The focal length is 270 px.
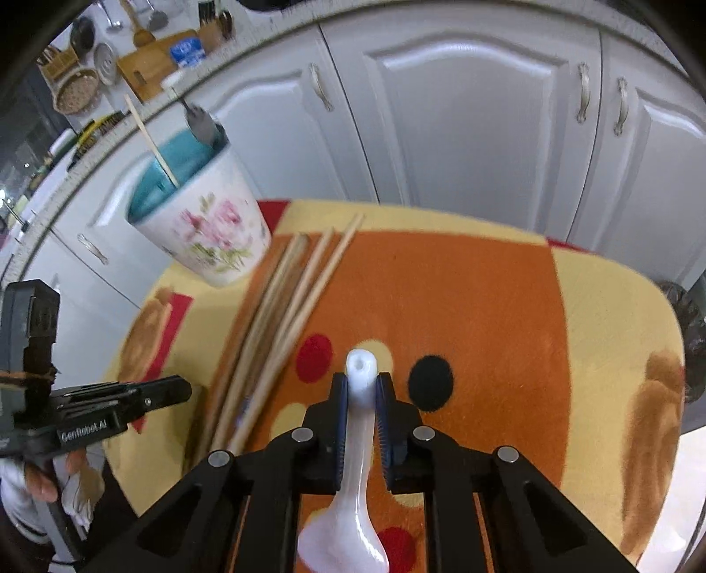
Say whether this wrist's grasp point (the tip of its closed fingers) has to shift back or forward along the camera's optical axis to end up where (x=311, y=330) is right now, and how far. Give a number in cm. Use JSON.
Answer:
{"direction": "forward", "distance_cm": 6.7}

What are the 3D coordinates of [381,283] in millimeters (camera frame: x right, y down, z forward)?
(19, -22, 200)

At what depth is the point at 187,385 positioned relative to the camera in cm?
17.5

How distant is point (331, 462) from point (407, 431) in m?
0.03

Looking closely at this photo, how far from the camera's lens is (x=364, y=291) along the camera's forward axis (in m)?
0.20

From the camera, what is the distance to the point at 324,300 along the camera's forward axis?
0.21 metres

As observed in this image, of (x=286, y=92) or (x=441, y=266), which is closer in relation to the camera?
(x=441, y=266)

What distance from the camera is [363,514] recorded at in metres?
0.10

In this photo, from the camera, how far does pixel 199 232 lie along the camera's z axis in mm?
189

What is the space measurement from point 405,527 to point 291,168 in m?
0.71

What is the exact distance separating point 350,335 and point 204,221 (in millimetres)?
148

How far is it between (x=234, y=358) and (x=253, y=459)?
0.484 ft

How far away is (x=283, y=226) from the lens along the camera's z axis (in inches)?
10.86

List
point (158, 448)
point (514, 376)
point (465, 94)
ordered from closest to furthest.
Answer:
point (514, 376), point (158, 448), point (465, 94)

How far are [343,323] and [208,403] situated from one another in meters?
0.13

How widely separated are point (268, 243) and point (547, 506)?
0.29m

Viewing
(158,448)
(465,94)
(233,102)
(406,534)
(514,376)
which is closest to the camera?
(406,534)

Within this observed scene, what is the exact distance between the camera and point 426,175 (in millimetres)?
488

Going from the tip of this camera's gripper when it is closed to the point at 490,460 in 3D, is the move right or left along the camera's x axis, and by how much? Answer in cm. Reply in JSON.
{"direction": "right", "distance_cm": 4.0}

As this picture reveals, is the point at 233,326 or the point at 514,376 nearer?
the point at 514,376

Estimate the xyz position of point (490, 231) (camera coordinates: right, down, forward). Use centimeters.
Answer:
(11.0, -6.7, 19.6)

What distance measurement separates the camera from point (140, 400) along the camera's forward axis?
0.13m

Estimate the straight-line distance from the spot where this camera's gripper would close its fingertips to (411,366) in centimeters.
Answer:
4.7

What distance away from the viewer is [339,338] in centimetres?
18.6

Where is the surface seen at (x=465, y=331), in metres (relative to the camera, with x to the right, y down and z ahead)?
(0.070, 0.012, 0.163)

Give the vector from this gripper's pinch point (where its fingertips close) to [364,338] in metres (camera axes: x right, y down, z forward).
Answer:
(0.005, -0.019, 0.052)

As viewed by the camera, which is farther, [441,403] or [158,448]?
[158,448]
